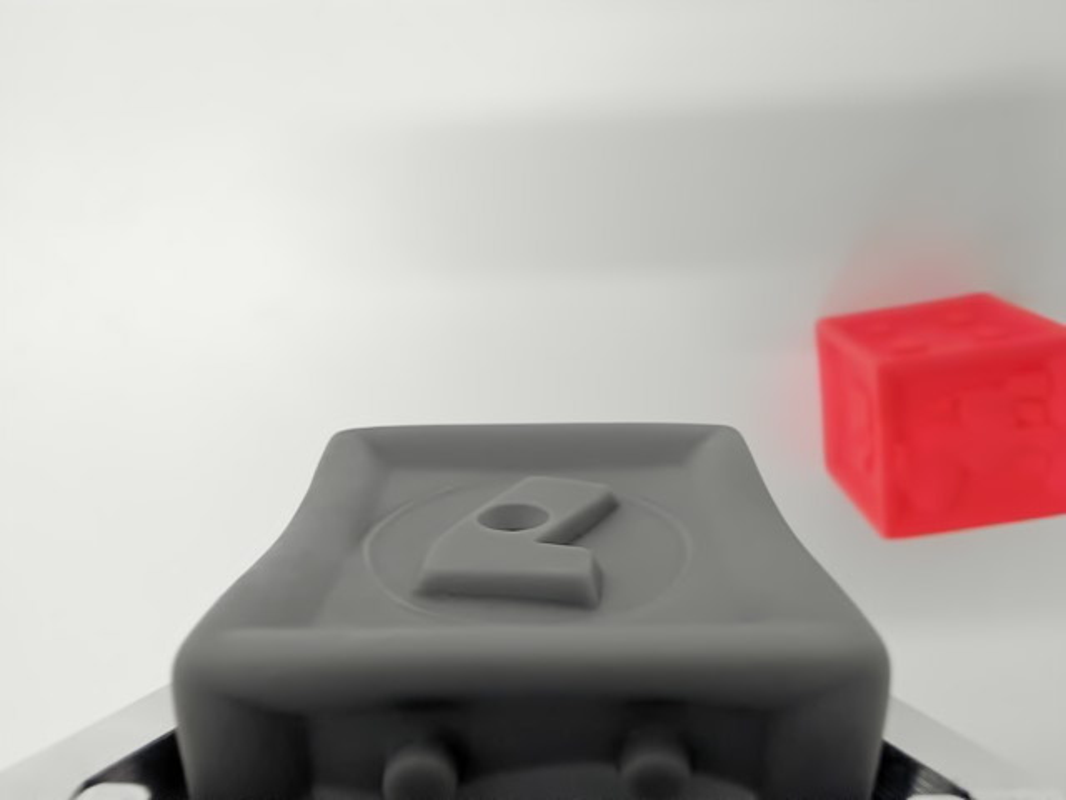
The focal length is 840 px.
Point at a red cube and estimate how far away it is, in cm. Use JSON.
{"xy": [941, 390], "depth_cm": 22.9}
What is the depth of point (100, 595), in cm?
30.5
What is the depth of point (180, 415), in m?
0.286
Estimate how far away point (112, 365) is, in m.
0.281
